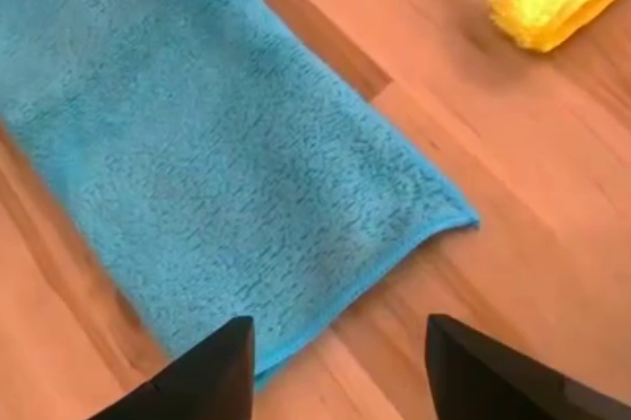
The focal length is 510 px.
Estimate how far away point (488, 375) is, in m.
0.08
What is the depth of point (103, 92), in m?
0.26
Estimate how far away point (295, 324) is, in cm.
20.9
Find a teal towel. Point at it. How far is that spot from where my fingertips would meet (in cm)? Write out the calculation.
Where the fingertips would meet: pixel (348, 338), depth ≈ 10.9 cm
Teal towel: pixel (250, 195), depth ≈ 22.5 cm
Ahead = object depth - fingertip depth = 22.5 - 10.9 = 11.6 cm
Right of the fingertips ≈ -3.2 cm
Down from the fingertips ≈ -4.3 cm
Distance = sqrt(ahead^2 + right^2 + down^2) = sqrt(11.6^2 + (-3.2)^2 + (-4.3)^2) = 12.8 cm
